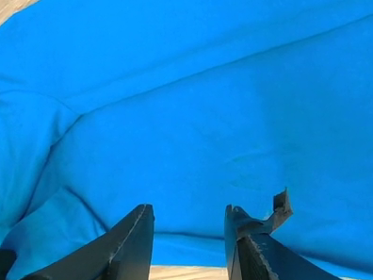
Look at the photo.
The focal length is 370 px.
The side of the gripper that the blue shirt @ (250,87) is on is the right.
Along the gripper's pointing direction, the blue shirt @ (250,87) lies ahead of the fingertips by 5.9 in.
